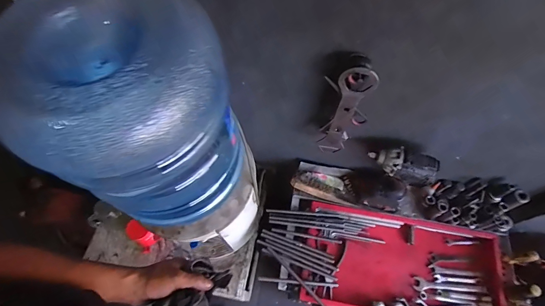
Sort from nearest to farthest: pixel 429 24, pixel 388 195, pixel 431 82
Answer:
pixel 429 24
pixel 431 82
pixel 388 195

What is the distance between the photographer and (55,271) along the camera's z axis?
15.73 inches

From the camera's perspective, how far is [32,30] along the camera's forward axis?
32.6 centimetres

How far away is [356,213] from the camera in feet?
2.764

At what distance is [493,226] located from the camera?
2.599 ft

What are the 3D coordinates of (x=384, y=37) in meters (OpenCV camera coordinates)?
(0.158, -0.163, 0.444)

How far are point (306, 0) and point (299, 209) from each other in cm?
54.7

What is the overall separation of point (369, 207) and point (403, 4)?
562 millimetres

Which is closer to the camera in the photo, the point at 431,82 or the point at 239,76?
the point at 431,82

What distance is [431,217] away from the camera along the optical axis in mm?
822

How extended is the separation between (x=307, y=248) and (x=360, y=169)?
0.261 m

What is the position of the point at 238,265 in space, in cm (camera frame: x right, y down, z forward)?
(-9.9, 32.6, 87.5)

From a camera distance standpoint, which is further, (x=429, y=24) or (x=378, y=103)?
(x=378, y=103)

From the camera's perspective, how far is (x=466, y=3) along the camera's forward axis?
385 millimetres

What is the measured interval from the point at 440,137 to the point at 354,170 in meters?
0.262

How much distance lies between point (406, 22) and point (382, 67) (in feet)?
0.258

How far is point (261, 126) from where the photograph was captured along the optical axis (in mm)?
765

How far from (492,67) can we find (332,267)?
544 millimetres

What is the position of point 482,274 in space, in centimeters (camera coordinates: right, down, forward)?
(53.7, 31.3, 78.9)

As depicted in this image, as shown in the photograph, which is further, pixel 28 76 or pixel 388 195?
pixel 388 195

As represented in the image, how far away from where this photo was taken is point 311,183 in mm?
831

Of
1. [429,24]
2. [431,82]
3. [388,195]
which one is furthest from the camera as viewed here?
[388,195]

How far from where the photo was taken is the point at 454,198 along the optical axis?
0.814 meters
